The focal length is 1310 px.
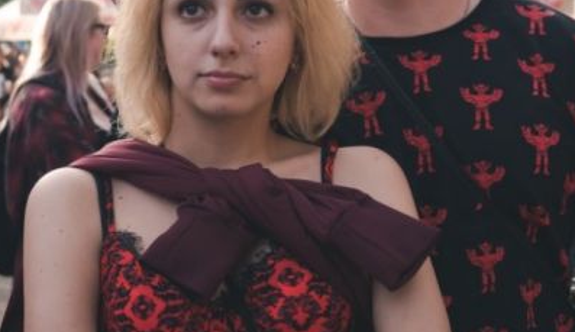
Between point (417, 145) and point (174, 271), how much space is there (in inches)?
22.7

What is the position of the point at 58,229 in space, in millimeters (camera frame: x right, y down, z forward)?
(-333, 92, 1917)

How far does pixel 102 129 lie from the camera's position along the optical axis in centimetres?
470

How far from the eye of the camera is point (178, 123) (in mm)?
2069

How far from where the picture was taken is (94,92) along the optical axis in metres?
5.12

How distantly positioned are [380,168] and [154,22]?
42 cm

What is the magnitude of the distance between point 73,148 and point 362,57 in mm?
2596

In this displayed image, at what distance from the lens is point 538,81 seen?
7.49 feet

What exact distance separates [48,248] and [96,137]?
9.66 ft

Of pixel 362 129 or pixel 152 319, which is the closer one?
pixel 152 319

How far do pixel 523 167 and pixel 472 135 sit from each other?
0.10m

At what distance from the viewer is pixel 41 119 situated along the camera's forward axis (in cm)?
481

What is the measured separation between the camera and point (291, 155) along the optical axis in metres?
2.09

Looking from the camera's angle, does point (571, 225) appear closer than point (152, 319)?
No

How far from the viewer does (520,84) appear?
7.47 feet

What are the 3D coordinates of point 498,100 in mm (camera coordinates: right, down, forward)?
(367, -113, 2268)

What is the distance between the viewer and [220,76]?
1972 millimetres

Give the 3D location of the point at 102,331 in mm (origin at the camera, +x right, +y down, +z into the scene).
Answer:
(-271, 240, 1930)

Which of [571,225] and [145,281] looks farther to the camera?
[571,225]

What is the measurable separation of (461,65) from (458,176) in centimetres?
20

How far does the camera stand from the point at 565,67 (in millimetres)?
2306
